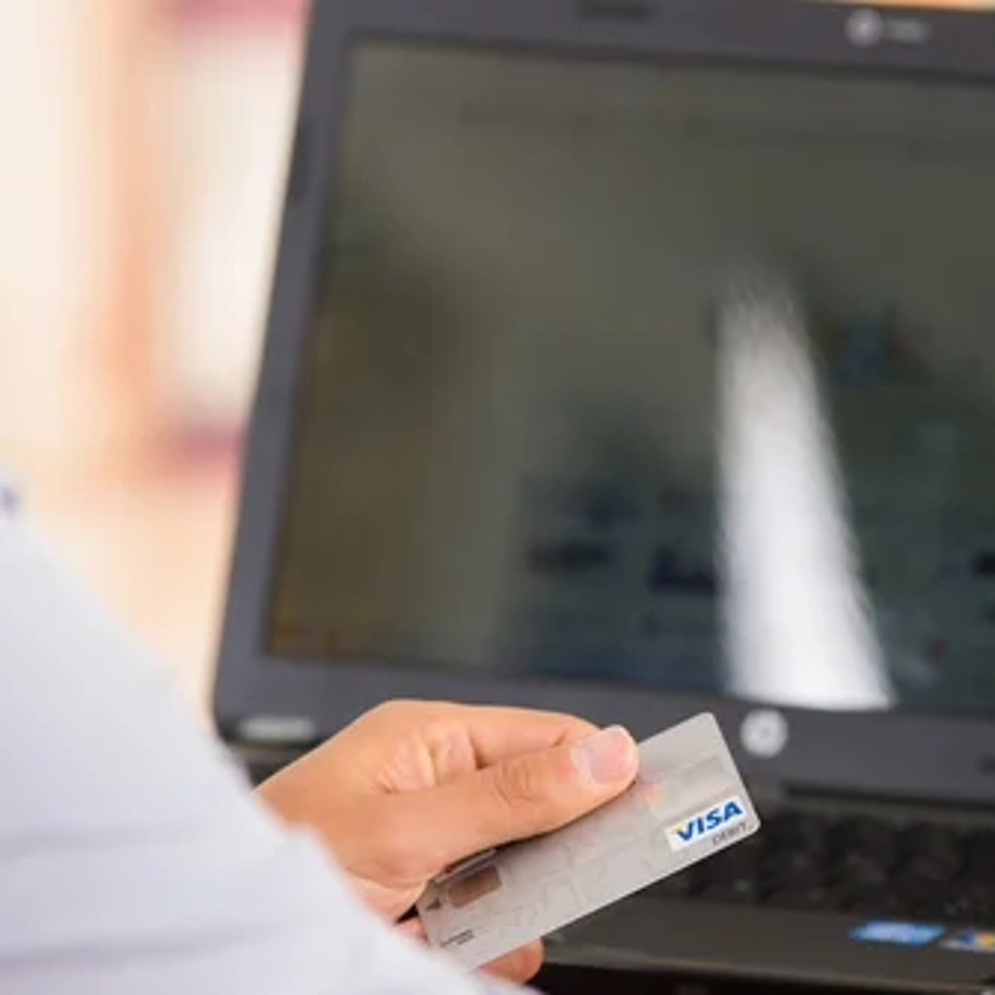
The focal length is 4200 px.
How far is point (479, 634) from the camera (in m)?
1.28
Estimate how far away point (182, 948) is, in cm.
75.8
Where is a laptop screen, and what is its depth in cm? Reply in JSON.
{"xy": [800, 369], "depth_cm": 126.8}
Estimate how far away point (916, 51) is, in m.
1.28
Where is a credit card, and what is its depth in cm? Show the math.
Pixel: (595, 850)
Edge pixels: (432, 943), (738, 773)
Size in pixels = √((738 − 432)² + (943 − 773)²) = 350 px
Actual size ≈ 8.4 cm
Depth = focal length × actual size ÷ size in pixels = 4200 × 8.4 ÷ 350 = 100.8 cm
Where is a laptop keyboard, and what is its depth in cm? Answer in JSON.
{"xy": [892, 871], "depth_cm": 115.1}
